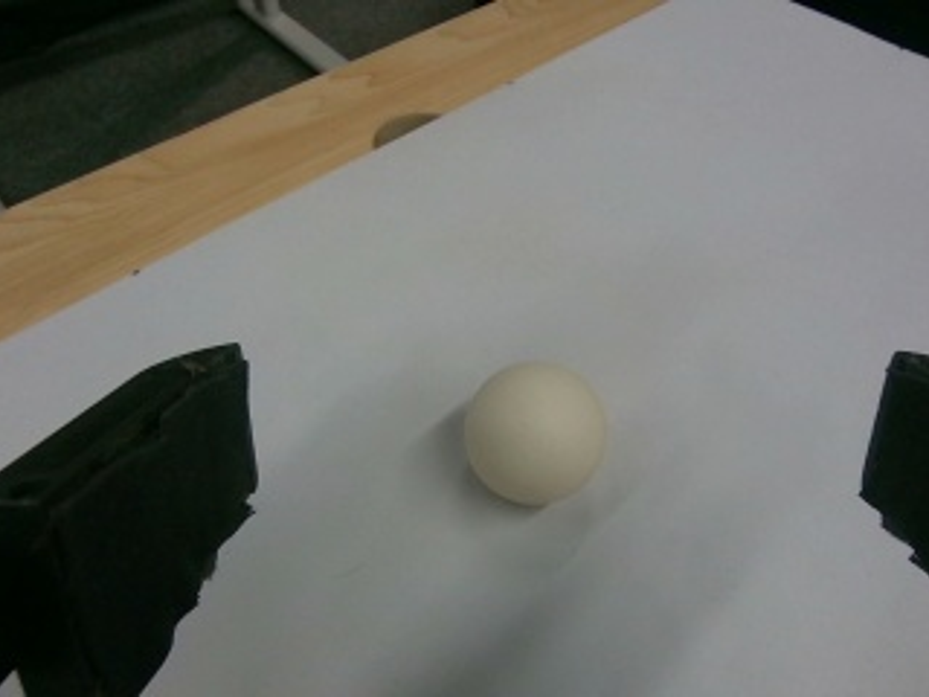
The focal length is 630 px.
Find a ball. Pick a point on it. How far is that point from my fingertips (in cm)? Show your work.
Where the fingertips would meet: pixel (552, 391), depth: about 11.4 cm
Ball: pixel (535, 434), depth: about 16.4 cm
Ahead = object depth - fingertip depth = 16.4 - 11.4 = 5.0 cm
Right of the fingertips: about 0.0 cm
Down from the fingertips: about 1.5 cm
Straight-line distance = sqrt(ahead^2 + right^2 + down^2) = sqrt(5.0^2 + 0.0^2 + 1.5^2) = 5.2 cm
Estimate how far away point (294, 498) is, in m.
0.185
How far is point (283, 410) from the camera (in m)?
0.202
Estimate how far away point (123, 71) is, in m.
1.453
